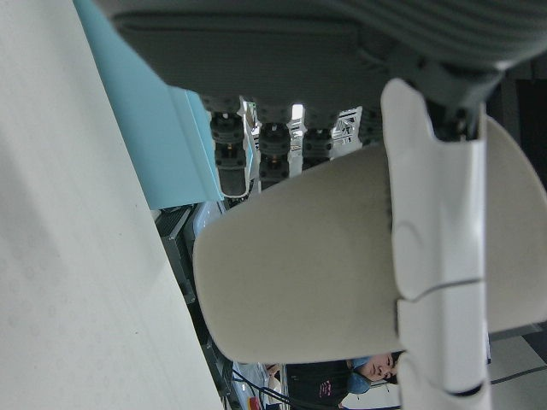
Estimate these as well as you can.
Question: What's the range from the camera to the spot at pixel (394, 75) in cm? Just the number.
Answer: 7.9

Question: How far does the spot at pixel (88, 63) sit from the spot at pixel (293, 297) in cm? Just the number.
Answer: 41.9

Question: Calculate the distance from the spot at pixel (528, 177) to the spot at pixel (441, 220). Answer in cm. Just the number.
Answer: 3.9

Question: Depth estimate for the spot at pixel (528, 177), please. Answer in cm. Just the number.
Answer: 9.9

Question: How far back from the lens is the spot at pixel (293, 297) in cm? Just the number.
Answer: 10.9

Question: Taking the spot at pixel (414, 219) as the reference, how far behind it is the spot at pixel (88, 63) in depth in cm? Just the number.
Answer: 34.6

